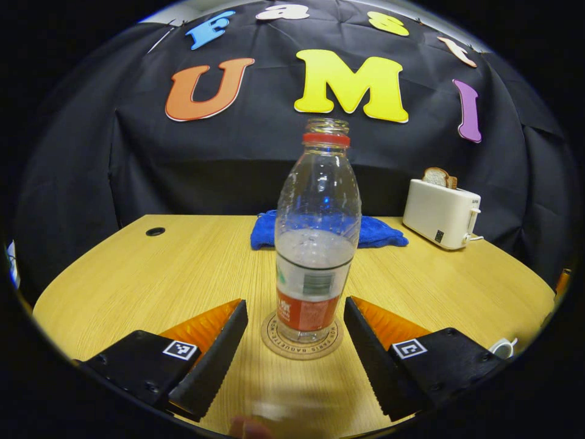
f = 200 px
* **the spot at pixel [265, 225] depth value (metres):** 0.440
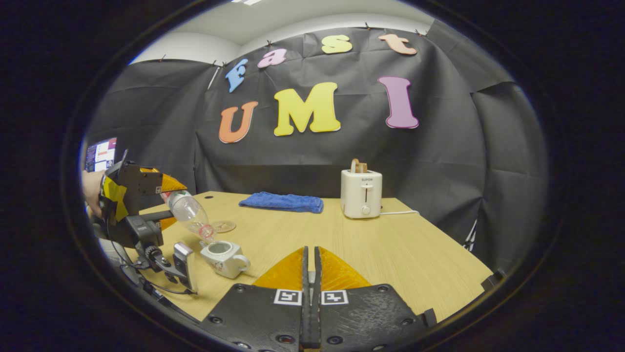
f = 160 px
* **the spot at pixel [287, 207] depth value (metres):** 0.593
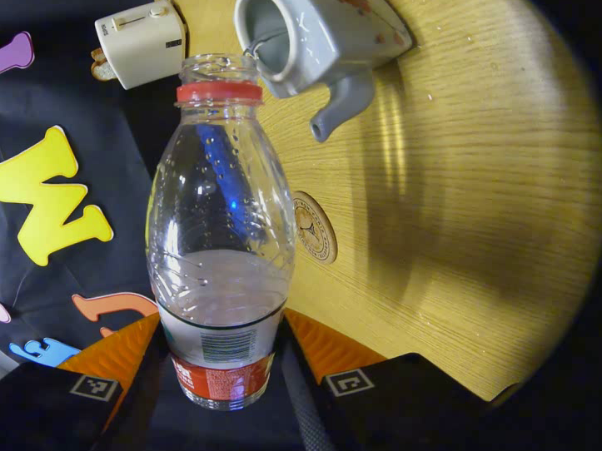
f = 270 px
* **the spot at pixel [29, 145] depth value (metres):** 0.372
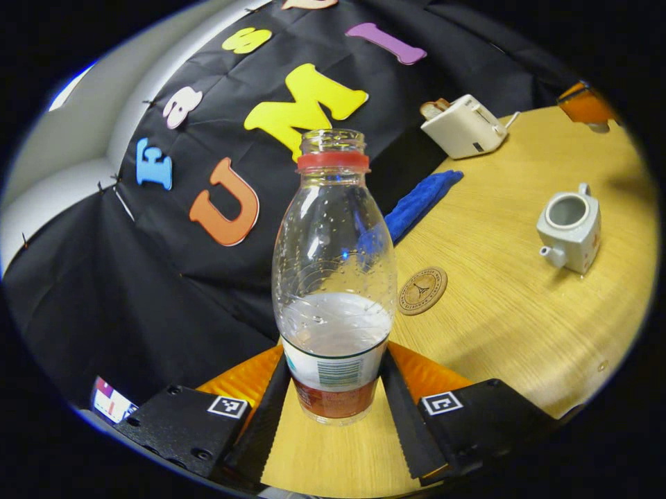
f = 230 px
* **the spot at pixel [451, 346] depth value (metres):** 0.185
